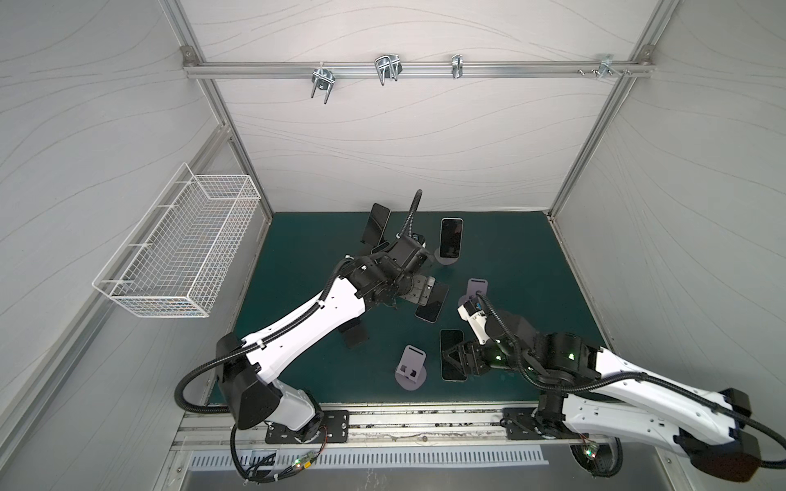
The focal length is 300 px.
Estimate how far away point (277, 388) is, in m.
0.476
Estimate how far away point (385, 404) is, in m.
0.803
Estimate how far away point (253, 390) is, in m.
0.386
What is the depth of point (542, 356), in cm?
52.1
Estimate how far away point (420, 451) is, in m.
0.725
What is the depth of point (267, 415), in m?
0.453
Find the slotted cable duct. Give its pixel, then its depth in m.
(451, 454), 0.720 m
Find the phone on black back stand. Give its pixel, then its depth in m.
(376, 220), 1.387 m
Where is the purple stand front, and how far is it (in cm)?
(411, 373), 78.4 cm
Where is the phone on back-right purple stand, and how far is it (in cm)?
(451, 243), 103.3 cm
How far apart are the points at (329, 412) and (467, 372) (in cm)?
39.5
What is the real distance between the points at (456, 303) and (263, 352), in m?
0.680
